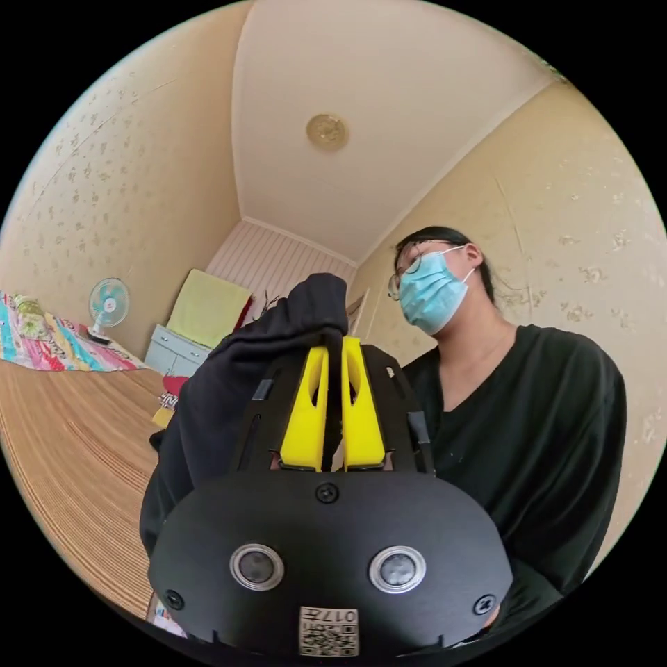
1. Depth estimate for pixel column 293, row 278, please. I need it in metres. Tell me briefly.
About 3.120 meters.
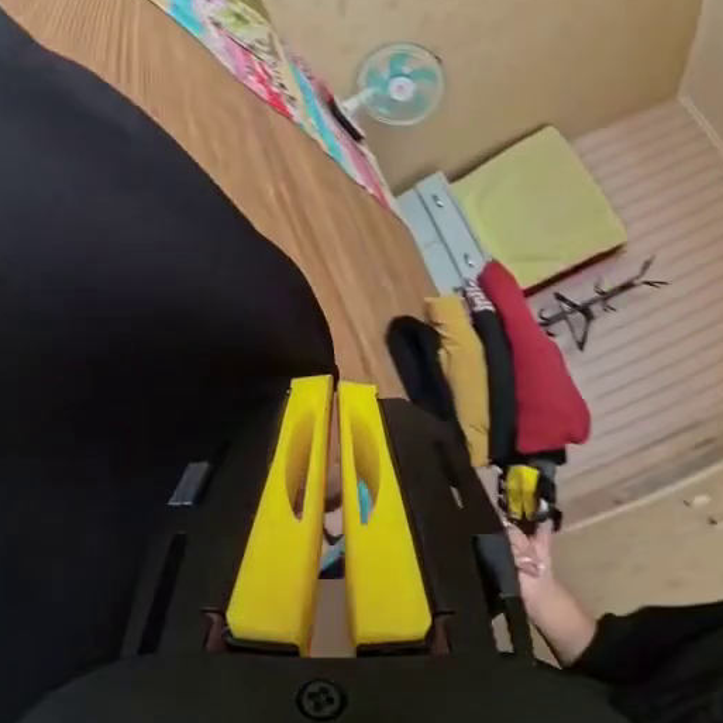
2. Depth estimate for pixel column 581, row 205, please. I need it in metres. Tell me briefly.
About 2.350 meters.
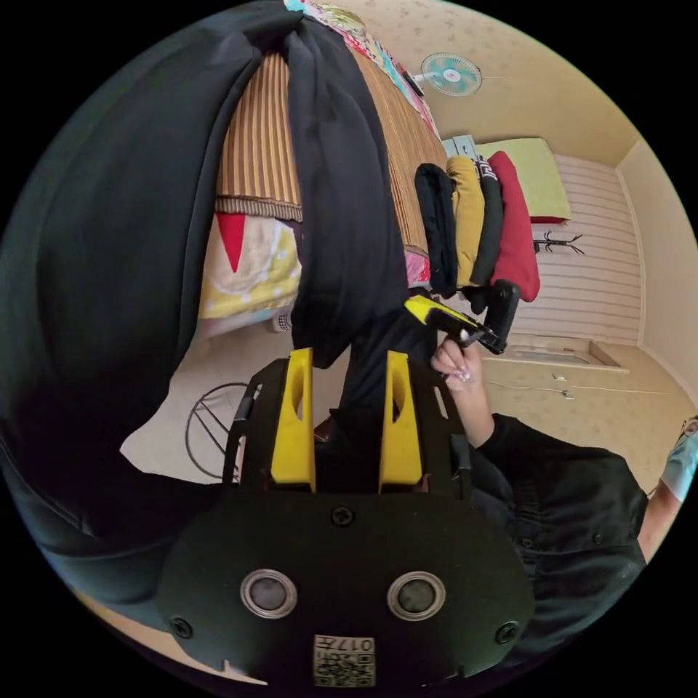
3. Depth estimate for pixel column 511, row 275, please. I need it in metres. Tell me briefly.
About 0.441 meters.
